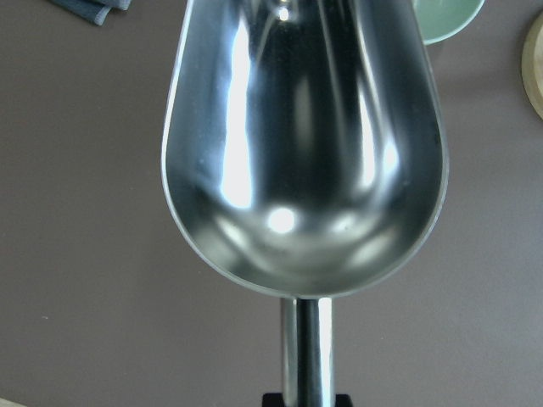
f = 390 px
Looking at point 89,232 and point 304,52, the camera sits closer to point 304,52.
Of point 278,334 and point 304,298, the one farther from the camera is point 278,334.
A string stretched from point 165,319 to point 304,52 would measure 32.0 cm.
A straight line from point 95,62 to point 304,298 would be 36.3 cm long.
Measured from the camera, point 95,62 is 38.5 cm away.
Point 497,309 and point 278,334 are 22.6 cm apart.
Looking through the camera, point 497,309 is about 40.1 cm away.
